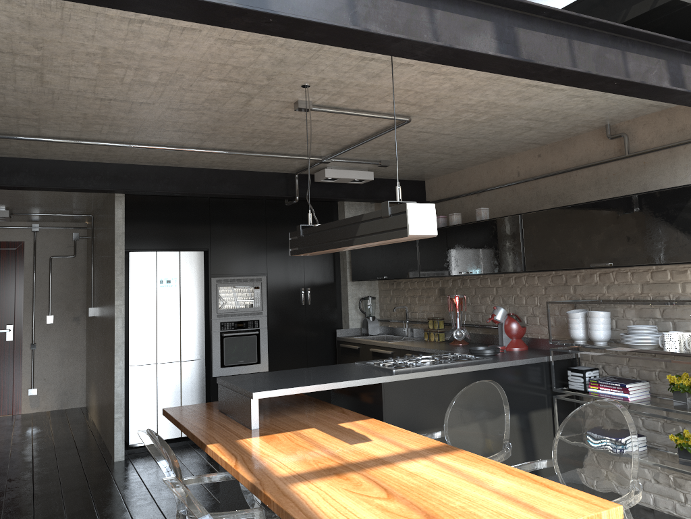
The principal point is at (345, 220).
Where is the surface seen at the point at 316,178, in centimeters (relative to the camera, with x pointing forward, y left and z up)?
(517, 25, 37)

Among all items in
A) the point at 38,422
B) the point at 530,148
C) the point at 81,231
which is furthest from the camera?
the point at 81,231

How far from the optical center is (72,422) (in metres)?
7.02

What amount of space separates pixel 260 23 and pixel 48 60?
4.21 ft

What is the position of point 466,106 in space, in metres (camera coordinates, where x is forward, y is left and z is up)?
(3.49, -0.71, 0.67)

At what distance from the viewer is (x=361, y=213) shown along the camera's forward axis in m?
6.75

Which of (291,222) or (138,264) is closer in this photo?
(138,264)

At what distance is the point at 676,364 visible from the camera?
3.60 meters

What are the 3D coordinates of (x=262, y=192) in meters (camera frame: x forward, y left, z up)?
(5.15, 0.71, 0.24)

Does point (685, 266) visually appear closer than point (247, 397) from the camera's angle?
No

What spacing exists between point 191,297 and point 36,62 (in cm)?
362

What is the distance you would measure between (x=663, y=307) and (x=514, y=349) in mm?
1172

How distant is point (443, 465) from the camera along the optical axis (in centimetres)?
240

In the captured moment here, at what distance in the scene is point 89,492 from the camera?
14.8 ft

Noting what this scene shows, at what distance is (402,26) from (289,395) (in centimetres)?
284

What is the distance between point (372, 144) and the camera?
4.33 meters

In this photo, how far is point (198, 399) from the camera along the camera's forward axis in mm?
5815

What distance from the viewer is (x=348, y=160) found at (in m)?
4.75

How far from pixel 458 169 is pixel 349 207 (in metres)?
1.61

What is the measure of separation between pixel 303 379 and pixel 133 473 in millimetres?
2347

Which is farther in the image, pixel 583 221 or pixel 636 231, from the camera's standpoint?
pixel 583 221

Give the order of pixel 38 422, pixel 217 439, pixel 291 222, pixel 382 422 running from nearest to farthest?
pixel 217 439, pixel 382 422, pixel 291 222, pixel 38 422

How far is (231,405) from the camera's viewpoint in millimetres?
3467
